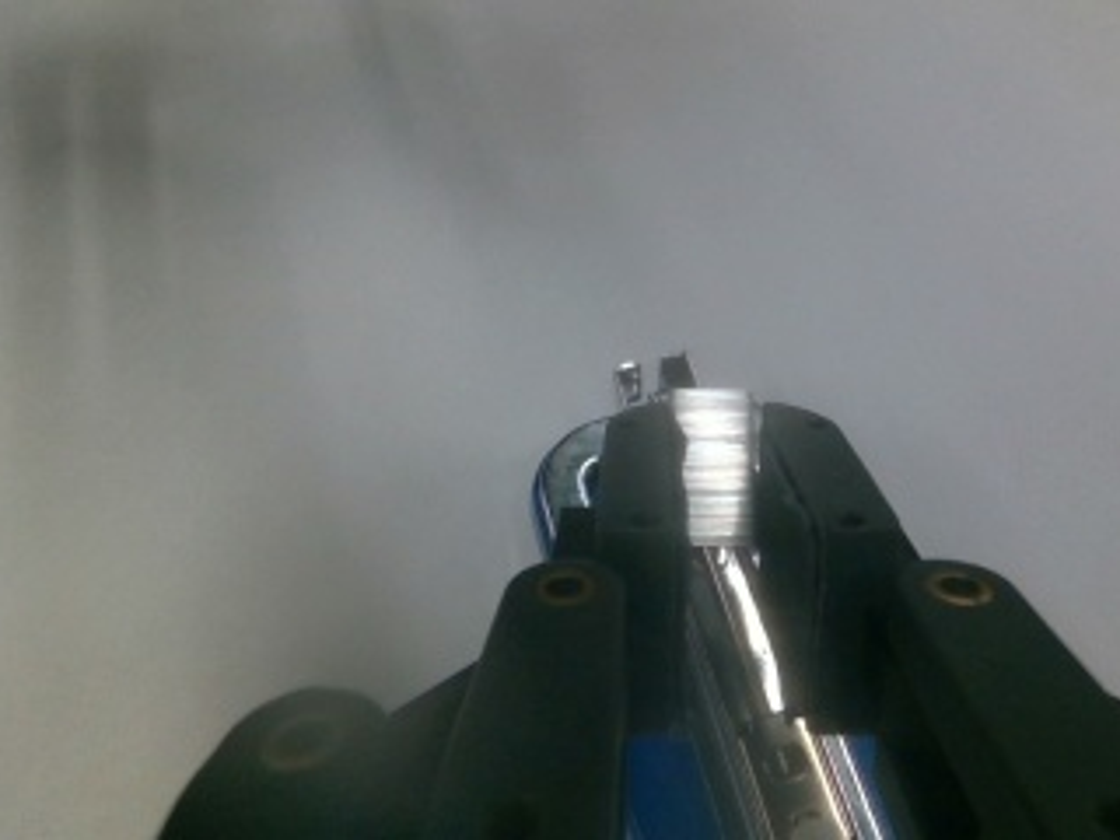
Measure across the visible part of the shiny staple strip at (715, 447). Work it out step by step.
Physical size ≈ 2.0 cm
Endpoints: (715, 390), (715, 544)
Size in the image = 544 − 390 = 154 px
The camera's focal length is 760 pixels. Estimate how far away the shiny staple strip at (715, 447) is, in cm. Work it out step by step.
Depth = focal length × physical size ÷ size in the image = 760 × 2.0 ÷ 154 = 9.9 cm
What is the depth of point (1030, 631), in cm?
6.2
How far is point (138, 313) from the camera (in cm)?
20.3
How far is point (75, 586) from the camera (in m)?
0.167
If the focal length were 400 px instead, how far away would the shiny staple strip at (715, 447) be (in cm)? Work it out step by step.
Depth = focal length × physical size ÷ size in the image = 400 × 2.0 ÷ 154 = 5.2 cm
